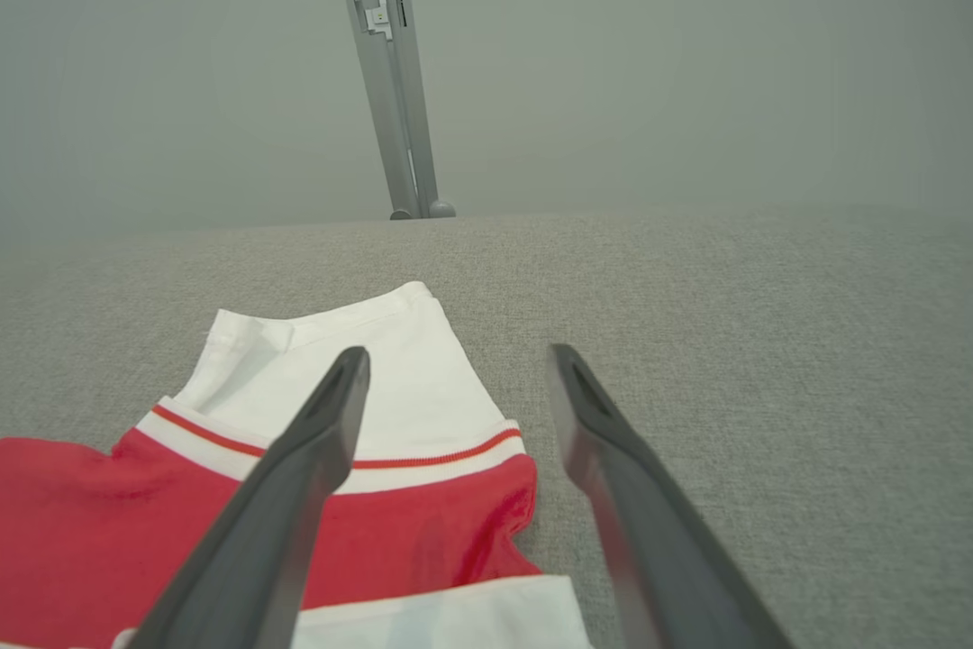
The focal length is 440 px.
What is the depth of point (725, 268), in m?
0.253
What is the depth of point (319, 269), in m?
0.299
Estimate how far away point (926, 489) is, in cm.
14.6
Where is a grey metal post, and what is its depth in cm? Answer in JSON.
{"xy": [383, 30], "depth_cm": 51.8}
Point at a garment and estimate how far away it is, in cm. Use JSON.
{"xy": [34, 534], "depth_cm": 16.6}
